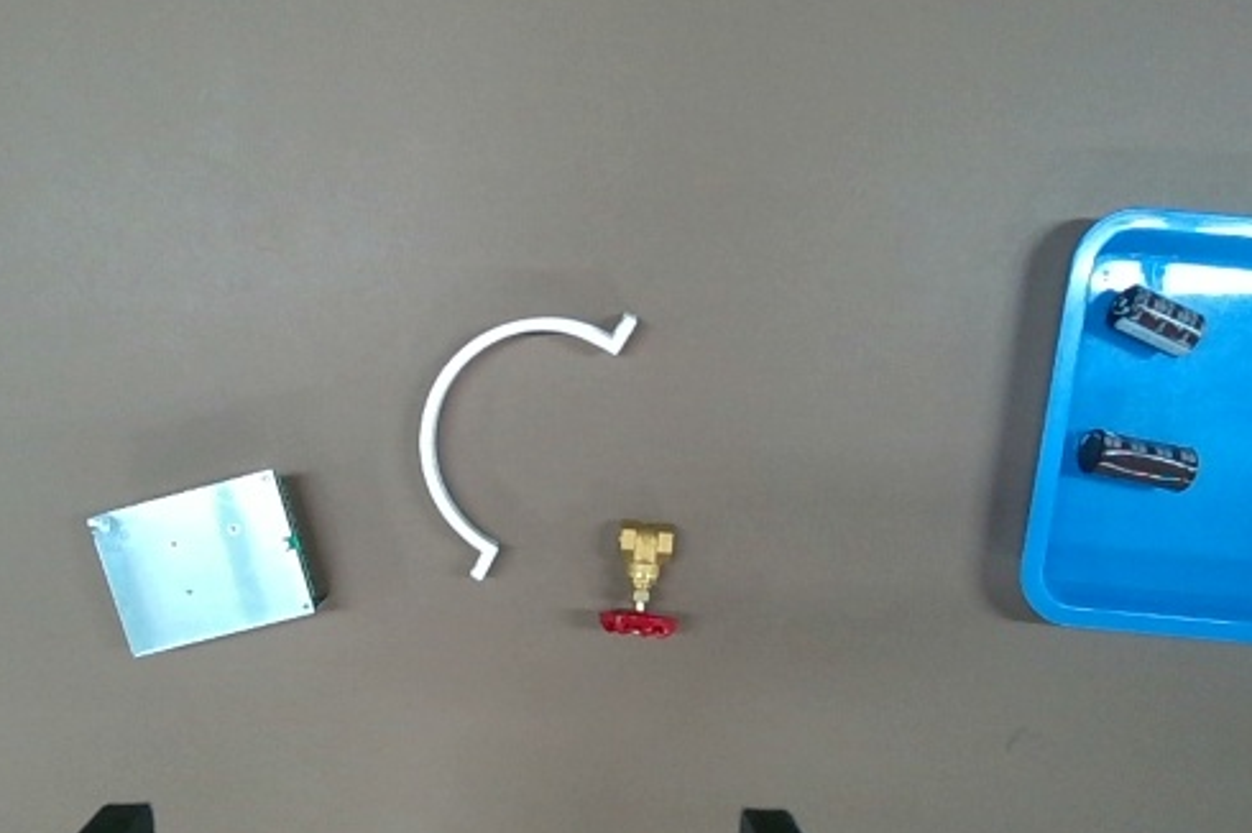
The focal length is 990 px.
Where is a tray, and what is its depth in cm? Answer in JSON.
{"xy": [1212, 560], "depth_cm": 65.3}
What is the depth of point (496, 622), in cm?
68.4
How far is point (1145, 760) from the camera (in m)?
0.68
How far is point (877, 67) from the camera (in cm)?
62.1
